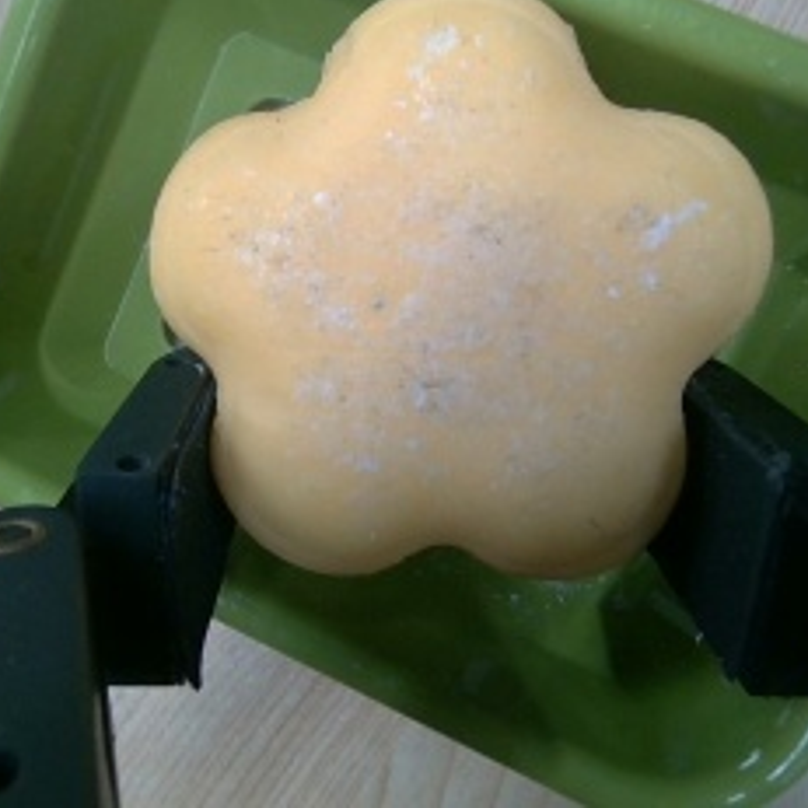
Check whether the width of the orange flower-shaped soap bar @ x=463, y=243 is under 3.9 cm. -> No
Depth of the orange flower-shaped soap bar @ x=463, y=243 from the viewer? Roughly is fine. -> Somewhere near 6 cm.
